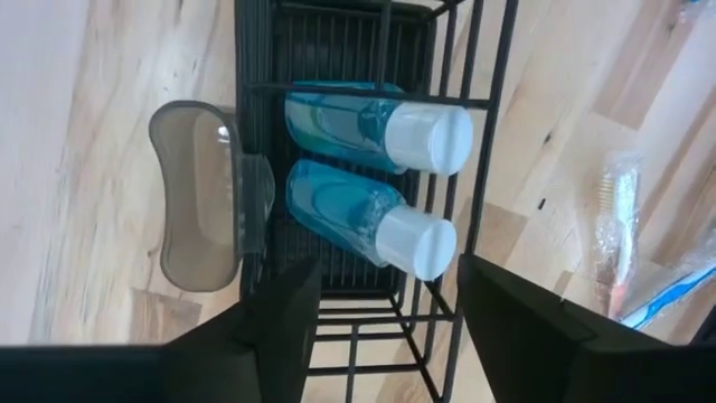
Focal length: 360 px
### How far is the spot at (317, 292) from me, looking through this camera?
Somewhere near 9.4 centimeters.

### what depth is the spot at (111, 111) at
18.1 centimeters or so.

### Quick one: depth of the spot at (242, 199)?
Estimated at 11.2 centimeters.

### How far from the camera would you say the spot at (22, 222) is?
18.9 centimeters, roughly.

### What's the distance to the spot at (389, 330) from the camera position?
24.2 centimeters or so.

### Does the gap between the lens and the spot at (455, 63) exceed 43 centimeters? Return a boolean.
false

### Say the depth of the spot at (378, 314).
Around 23.0 centimeters.

